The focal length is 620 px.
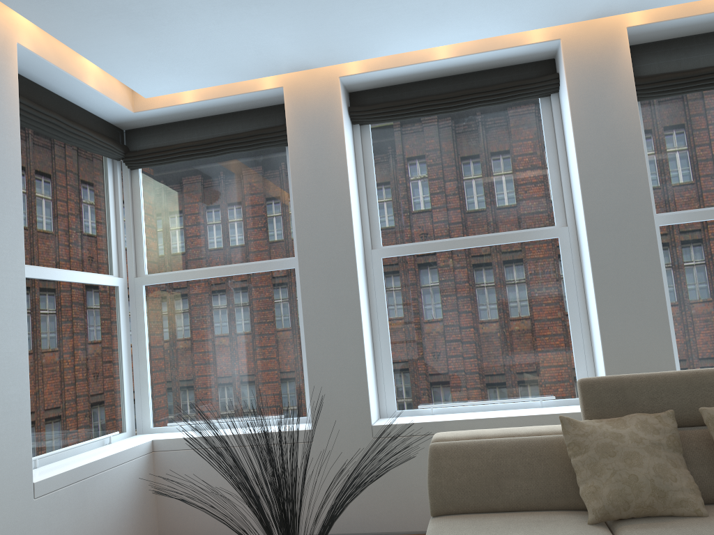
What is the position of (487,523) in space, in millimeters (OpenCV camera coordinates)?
(570, 1117, 2696)

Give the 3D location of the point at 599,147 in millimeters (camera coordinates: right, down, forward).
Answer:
(1498, -743, 3822)

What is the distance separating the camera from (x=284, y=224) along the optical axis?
4570 mm

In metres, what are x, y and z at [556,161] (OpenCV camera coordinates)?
(1.36, -0.73, 4.22)

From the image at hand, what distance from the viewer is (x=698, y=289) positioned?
3.95 metres

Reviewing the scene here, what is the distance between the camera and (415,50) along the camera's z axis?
12.8ft

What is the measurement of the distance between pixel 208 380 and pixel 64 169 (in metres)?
1.78

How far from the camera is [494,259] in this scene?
422 cm

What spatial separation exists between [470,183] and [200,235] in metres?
2.04

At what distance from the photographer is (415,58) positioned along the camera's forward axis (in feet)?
13.4

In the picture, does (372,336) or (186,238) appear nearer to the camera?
(372,336)

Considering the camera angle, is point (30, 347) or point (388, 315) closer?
point (30, 347)

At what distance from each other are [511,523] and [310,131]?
8.94ft

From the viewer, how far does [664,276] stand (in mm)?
3991

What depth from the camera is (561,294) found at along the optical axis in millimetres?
4109

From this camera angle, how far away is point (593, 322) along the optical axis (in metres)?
3.89

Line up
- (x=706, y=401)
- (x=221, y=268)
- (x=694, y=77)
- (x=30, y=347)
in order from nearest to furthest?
(x=706, y=401)
(x=30, y=347)
(x=694, y=77)
(x=221, y=268)

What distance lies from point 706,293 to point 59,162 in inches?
170

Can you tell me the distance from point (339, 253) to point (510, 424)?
1522mm

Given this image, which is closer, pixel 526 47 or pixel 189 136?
pixel 526 47

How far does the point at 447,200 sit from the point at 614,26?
1.50 m

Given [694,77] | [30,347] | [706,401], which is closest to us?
[706,401]

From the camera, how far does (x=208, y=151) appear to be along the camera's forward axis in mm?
4599
